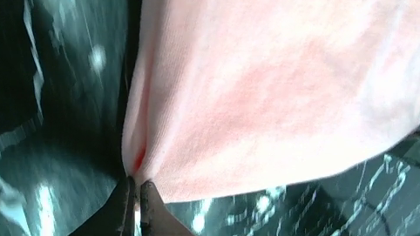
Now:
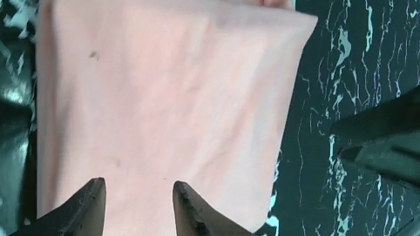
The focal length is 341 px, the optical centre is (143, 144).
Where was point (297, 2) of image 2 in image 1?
out of view
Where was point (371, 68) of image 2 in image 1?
out of view
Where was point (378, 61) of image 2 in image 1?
out of view
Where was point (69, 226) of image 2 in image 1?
on the gripper
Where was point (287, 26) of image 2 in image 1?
out of view
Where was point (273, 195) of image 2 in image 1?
out of view
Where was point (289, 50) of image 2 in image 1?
out of view
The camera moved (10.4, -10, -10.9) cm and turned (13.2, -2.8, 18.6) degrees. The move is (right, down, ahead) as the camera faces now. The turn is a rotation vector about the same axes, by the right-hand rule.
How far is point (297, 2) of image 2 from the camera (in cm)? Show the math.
Same point in image 1: out of view, so can't triangulate
Depth by eye ≈ 33.3 cm
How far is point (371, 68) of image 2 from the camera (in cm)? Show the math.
Same point in image 1: out of view, so can't triangulate
Depth by eye ≈ 43.0 cm
